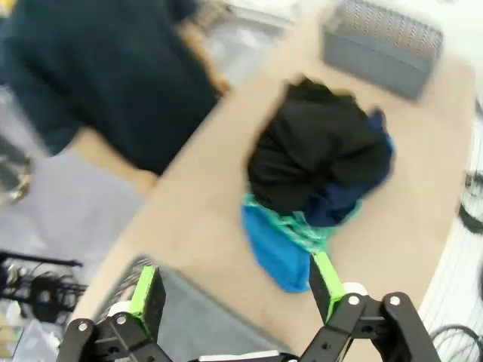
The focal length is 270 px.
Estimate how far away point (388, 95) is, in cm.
56.6
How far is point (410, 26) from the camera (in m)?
0.551
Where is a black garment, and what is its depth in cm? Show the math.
Pixel: (319, 141)
Endpoints: (266, 127), (361, 183)
Span in pixels = √((361 - 266)² + (183 - 127)²) = 110 px
True span ≈ 16.4 cm
Depth = focal length · true span / span in pixels = 270 · 16.4 / 110 = 40.3 cm
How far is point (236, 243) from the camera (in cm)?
49.7
